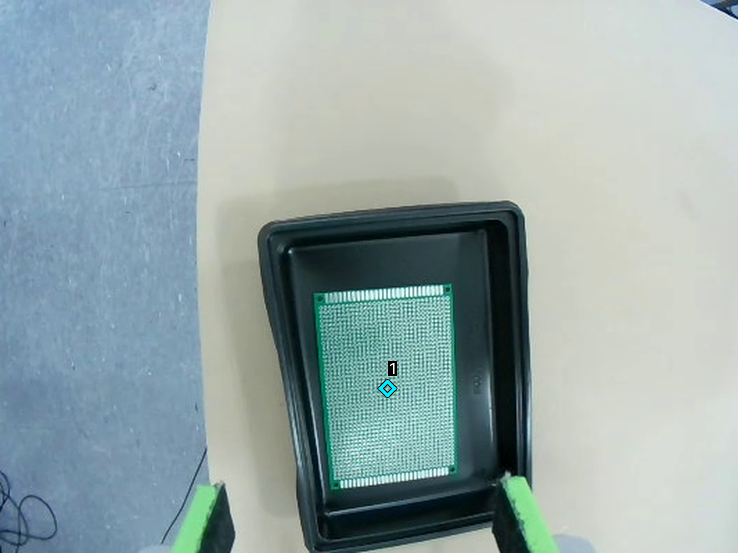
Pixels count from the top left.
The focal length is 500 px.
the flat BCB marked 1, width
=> 0.078 m
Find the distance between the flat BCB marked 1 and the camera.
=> 0.288 m
